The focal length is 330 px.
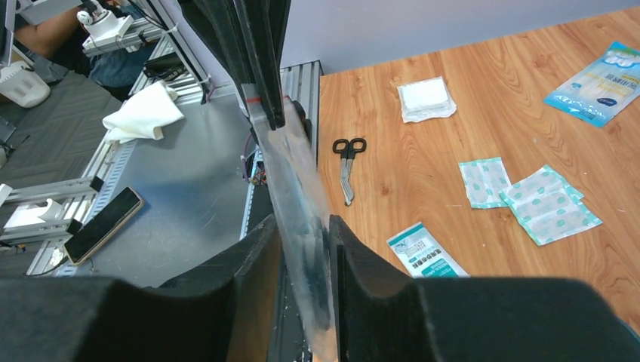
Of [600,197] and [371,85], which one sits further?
[371,85]

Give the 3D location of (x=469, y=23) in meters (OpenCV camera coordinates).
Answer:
(0.327, -0.335, 0.693)

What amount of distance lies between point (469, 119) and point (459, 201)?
0.17 meters

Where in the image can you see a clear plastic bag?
(298, 181)

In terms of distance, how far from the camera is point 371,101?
2.166 ft

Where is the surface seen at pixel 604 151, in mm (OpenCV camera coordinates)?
(416, -39, 464)

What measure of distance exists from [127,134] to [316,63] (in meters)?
0.50

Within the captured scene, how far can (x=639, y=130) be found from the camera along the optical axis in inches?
18.49

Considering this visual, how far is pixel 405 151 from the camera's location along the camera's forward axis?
564 millimetres

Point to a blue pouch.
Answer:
(604, 83)

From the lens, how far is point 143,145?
2.581 ft

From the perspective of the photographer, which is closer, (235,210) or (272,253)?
(272,253)

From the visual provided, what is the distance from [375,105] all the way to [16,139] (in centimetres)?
325.5

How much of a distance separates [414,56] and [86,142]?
8.057 feet

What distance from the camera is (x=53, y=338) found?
0.098ft

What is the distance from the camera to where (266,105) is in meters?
0.12

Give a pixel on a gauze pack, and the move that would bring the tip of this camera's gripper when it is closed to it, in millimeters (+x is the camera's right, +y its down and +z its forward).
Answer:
(426,98), offset (212, -171, 459)

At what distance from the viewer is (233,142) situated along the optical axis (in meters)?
0.70

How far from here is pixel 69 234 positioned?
67.2cm

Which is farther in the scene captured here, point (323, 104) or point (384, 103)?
point (323, 104)
